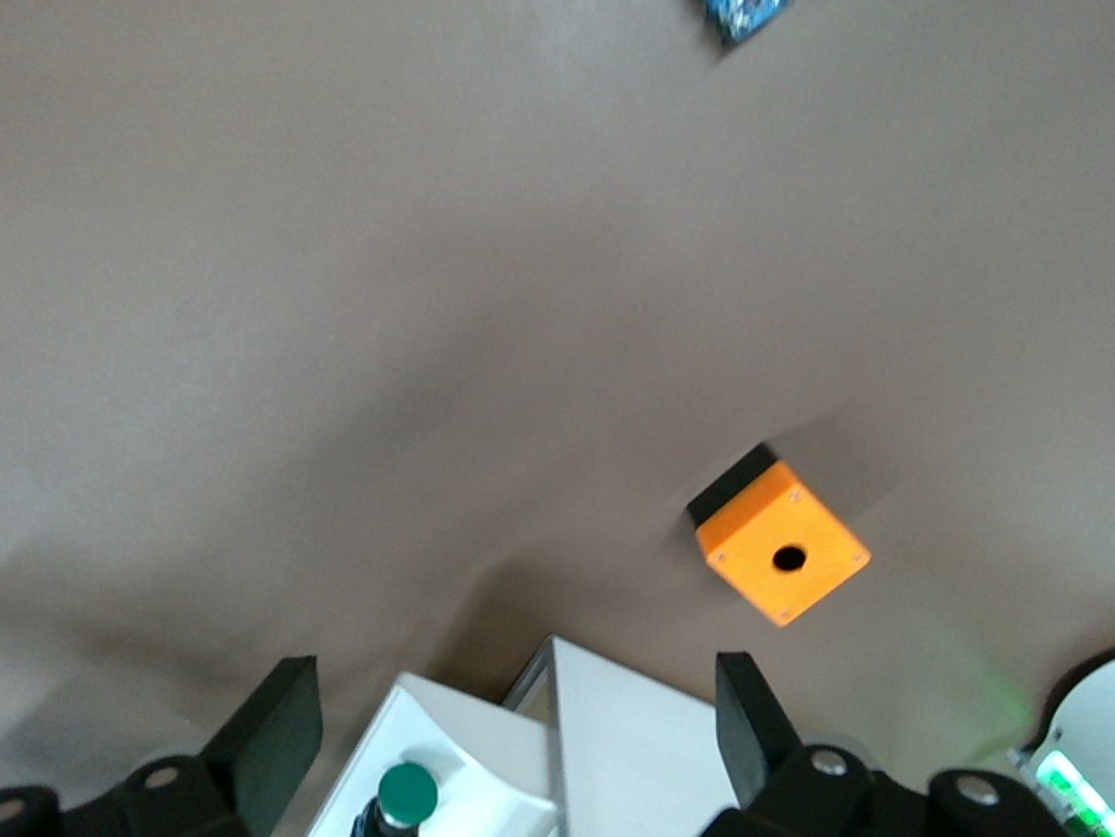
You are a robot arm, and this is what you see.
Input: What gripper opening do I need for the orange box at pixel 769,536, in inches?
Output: 3.9 inches.
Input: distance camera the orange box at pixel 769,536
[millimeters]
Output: 406 millimeters.
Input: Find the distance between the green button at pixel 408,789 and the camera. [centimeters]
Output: 37.8 centimeters.
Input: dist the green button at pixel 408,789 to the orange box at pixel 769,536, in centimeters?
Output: 25.4 centimeters.
